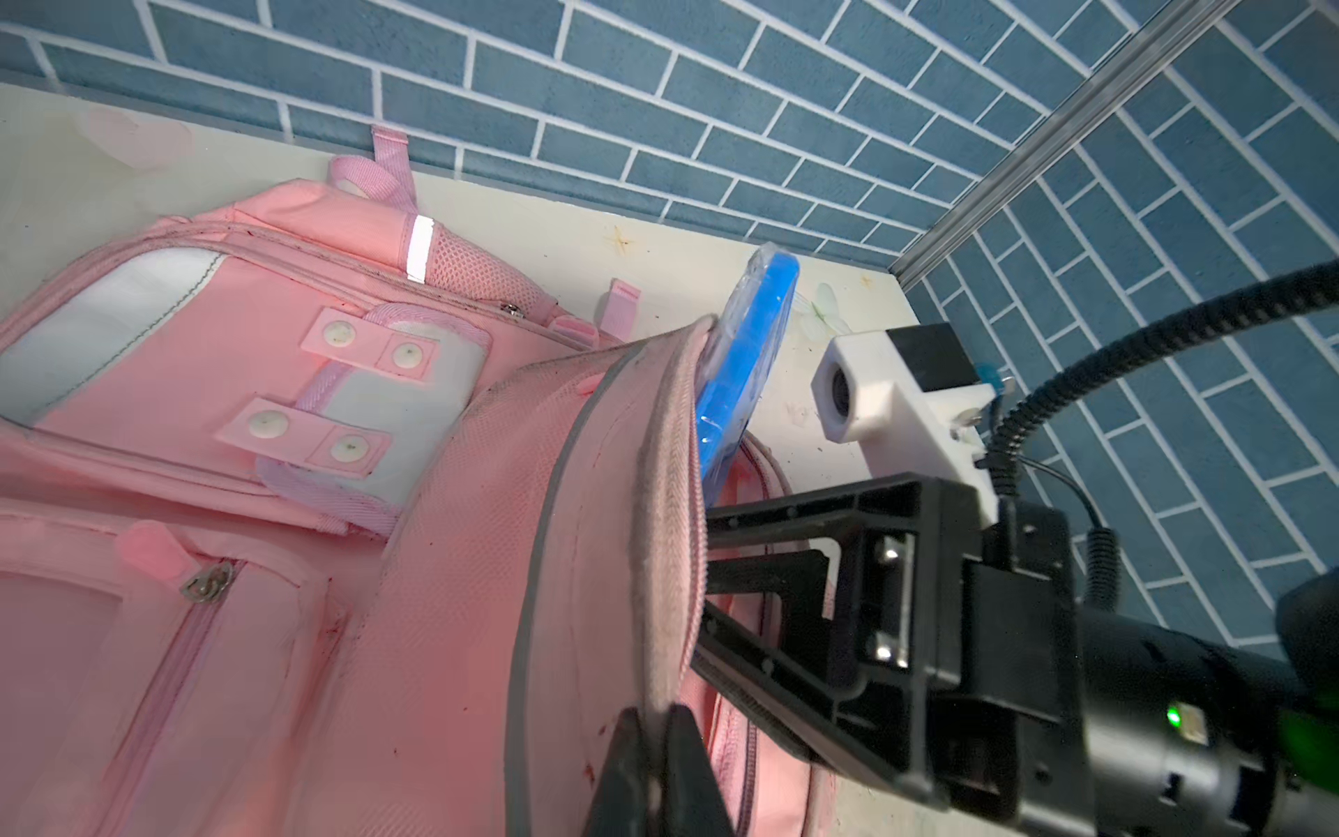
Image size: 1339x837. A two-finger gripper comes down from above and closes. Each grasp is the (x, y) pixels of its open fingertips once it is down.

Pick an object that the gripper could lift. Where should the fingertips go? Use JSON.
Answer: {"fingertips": [[365, 153], [376, 206]]}

